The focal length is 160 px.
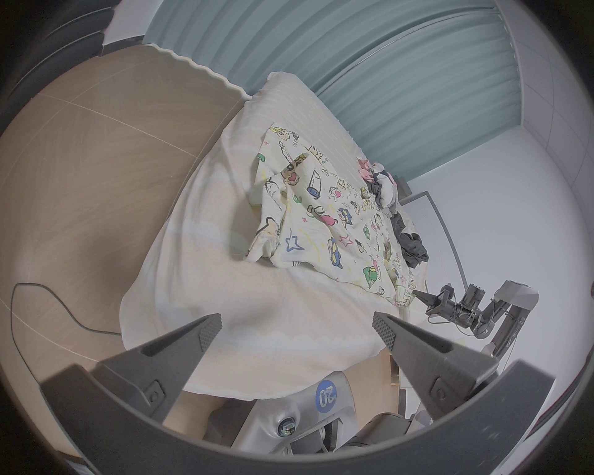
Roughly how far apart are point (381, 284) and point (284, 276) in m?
0.277

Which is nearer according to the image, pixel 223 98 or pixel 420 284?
pixel 223 98

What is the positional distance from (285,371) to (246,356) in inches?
1.87

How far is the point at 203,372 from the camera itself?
89mm

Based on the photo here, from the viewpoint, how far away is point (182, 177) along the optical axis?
0.526 metres

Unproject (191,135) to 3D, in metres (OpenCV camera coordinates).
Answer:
(-0.507, -0.491, 0.607)

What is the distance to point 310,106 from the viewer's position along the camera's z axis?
63.9 cm

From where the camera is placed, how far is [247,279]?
0.135 m

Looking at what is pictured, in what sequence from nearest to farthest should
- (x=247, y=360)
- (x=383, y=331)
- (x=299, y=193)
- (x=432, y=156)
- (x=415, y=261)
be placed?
(x=383, y=331) → (x=247, y=360) → (x=299, y=193) → (x=415, y=261) → (x=432, y=156)

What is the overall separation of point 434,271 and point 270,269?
1949 mm

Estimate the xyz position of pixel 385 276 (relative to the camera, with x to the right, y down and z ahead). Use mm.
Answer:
(220, 97, 360)

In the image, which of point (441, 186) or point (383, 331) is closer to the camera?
point (383, 331)

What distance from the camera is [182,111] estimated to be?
59.8 cm

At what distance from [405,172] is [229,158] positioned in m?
2.485

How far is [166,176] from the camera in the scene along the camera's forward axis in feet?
1.573

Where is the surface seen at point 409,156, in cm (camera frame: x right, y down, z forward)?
(142.2, -102.0, 163.7)

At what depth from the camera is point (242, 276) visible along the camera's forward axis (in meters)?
0.134

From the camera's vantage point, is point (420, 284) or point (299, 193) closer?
point (299, 193)

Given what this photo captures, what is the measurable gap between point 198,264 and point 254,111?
37.9 centimetres

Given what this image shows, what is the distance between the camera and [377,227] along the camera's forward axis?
21.39 inches

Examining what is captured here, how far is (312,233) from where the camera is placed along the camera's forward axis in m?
0.193

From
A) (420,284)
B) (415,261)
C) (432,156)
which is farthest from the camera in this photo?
(432,156)

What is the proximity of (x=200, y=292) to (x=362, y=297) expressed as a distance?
0.247 meters
